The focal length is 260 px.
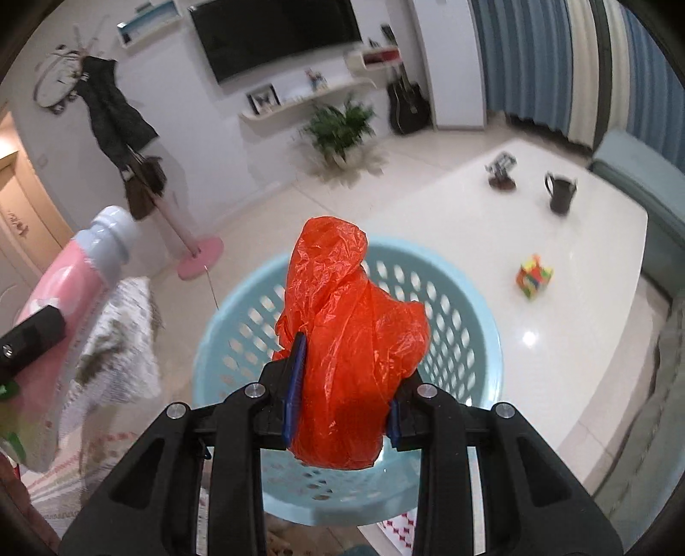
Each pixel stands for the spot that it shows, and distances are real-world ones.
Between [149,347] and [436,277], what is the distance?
0.281m

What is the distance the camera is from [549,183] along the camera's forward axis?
56.0 centimetres

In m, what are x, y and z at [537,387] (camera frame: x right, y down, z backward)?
(0.325, 0.182, -0.321)

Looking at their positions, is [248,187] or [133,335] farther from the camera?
[248,187]

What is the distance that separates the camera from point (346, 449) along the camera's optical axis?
3.21 inches

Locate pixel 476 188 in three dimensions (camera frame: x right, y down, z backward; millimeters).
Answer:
(402, -267, -684)

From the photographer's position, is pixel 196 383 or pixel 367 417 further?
pixel 196 383

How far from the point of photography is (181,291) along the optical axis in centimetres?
139.6

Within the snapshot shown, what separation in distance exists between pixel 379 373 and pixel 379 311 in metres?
0.028

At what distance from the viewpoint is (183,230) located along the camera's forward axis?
4.575 ft

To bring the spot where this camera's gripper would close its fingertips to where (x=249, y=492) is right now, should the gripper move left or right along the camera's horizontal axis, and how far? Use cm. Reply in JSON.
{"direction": "left", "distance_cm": 2.1}

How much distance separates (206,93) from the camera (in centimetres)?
115.6

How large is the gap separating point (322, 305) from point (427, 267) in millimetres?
152

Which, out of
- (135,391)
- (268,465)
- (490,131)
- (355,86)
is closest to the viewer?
(135,391)

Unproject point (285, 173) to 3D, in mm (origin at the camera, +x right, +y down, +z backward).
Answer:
(-409, -754, -1779)

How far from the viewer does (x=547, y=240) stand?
1.637 feet

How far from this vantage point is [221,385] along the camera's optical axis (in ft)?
0.747

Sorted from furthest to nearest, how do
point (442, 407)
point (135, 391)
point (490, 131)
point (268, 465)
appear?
point (490, 131) → point (268, 465) → point (135, 391) → point (442, 407)

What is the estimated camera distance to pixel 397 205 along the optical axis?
2.359ft

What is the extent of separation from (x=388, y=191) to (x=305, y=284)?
58.08 inches

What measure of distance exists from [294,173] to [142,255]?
127.5 centimetres

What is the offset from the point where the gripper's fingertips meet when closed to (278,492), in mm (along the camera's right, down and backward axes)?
(-47, 119, -11)

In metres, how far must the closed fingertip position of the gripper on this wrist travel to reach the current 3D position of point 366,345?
0.041

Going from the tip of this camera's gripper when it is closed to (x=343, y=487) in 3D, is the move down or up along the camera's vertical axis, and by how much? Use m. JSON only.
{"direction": "down", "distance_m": 0.151}

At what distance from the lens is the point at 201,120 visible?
1245 millimetres

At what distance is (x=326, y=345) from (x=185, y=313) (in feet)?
4.804
